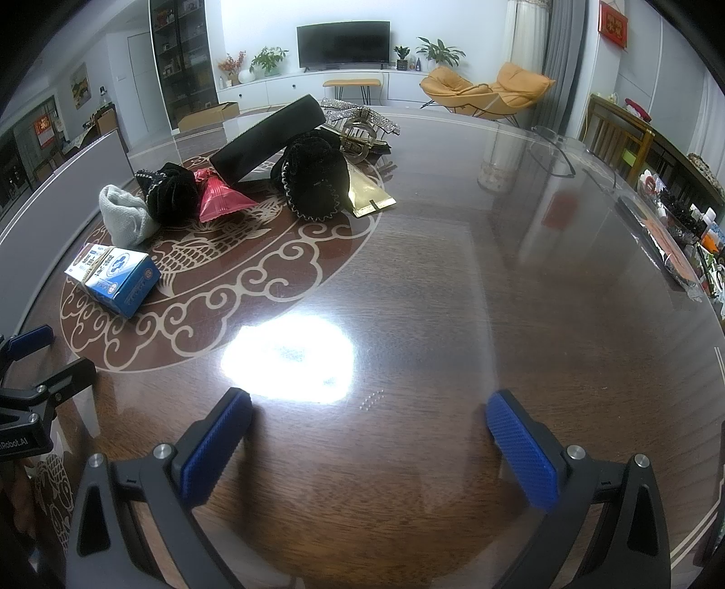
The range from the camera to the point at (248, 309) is 13 centimeters.
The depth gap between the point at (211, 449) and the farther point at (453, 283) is 7 centimeters.
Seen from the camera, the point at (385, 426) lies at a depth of 10 centimeters.
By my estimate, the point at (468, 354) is 11 centimeters from the camera.
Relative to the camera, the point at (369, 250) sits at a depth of 15 centimeters.
